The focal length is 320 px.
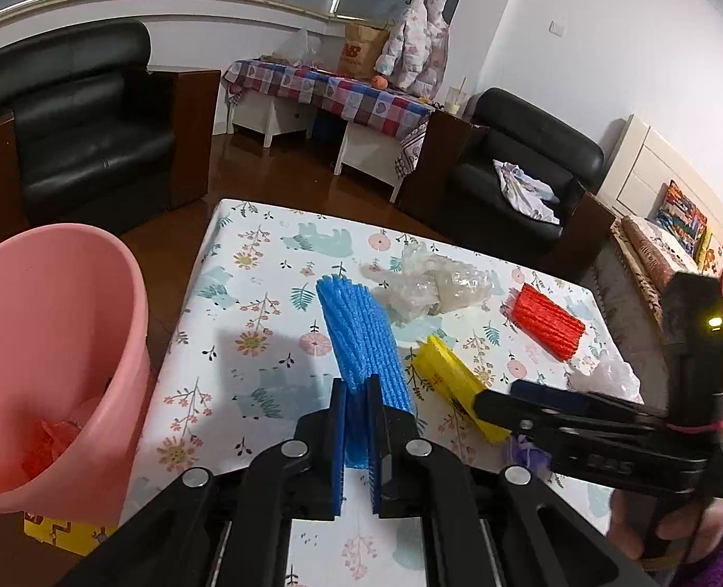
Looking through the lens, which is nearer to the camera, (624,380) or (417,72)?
(624,380)

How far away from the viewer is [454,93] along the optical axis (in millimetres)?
1175

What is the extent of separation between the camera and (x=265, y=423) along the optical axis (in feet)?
0.543

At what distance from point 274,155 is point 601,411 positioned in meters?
1.889

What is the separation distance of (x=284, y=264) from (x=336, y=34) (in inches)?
98.72

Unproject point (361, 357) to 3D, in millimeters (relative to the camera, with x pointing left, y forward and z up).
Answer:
(0, 126, -25)

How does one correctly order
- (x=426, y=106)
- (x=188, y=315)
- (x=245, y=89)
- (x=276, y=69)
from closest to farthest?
1. (x=188, y=315)
2. (x=426, y=106)
3. (x=276, y=69)
4. (x=245, y=89)

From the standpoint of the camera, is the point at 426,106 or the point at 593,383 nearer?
the point at 593,383

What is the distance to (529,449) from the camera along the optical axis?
182mm

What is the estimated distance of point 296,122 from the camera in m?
1.836

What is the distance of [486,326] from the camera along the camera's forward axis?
11.30 inches

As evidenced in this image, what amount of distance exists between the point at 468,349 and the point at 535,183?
142.8 centimetres

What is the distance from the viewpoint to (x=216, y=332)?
0.195 meters

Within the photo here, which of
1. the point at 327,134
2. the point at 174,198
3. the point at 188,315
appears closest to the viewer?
the point at 188,315

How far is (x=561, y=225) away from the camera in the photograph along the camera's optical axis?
1.136 metres

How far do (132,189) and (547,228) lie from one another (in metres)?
1.513

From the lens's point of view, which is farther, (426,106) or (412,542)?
(426,106)

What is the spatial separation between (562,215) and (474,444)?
1.366 meters

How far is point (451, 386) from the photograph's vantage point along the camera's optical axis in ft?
0.681

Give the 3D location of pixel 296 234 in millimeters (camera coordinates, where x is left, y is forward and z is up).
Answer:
(60, 292, 55)

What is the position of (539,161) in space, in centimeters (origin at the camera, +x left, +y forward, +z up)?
(-94.6, 140.8, 70.8)

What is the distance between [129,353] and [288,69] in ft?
5.873

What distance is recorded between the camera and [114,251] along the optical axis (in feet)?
0.565
